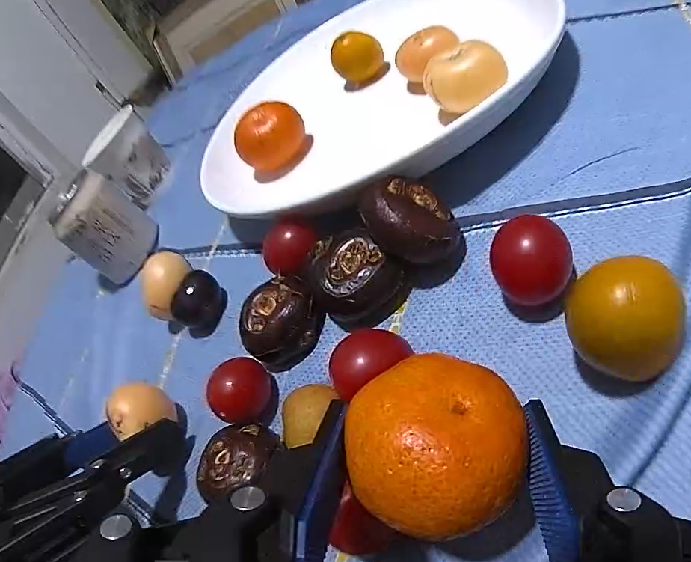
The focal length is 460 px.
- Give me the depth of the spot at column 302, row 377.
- 7.9 in
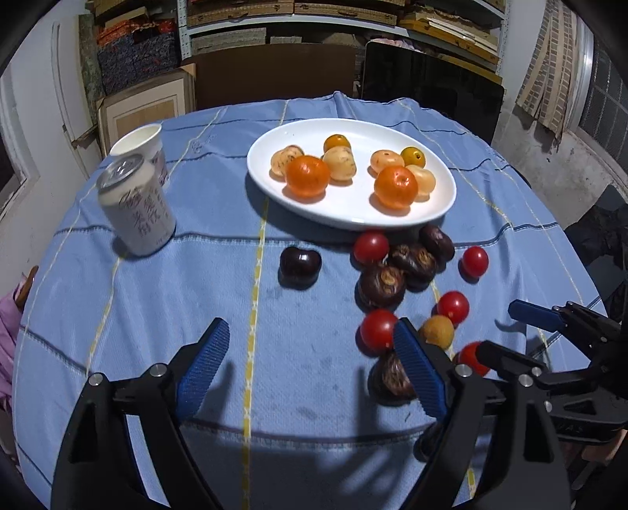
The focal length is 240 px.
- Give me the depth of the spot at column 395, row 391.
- 5.0 in
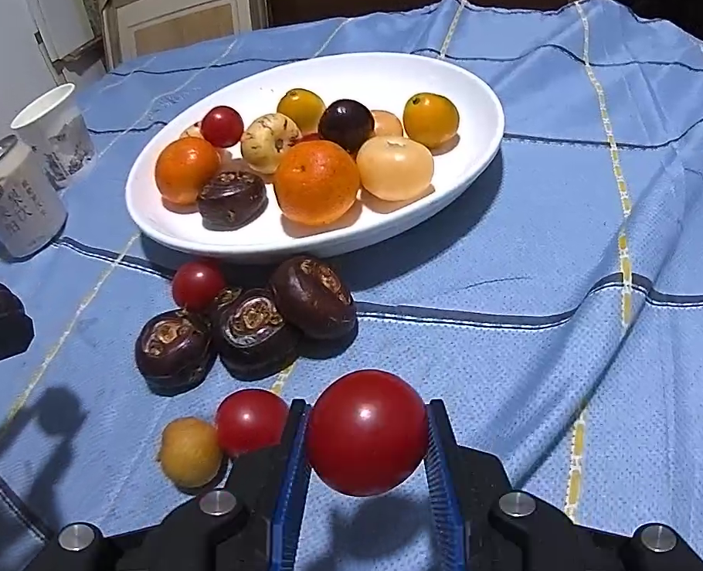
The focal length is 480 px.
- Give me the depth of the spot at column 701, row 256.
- 8.1 in
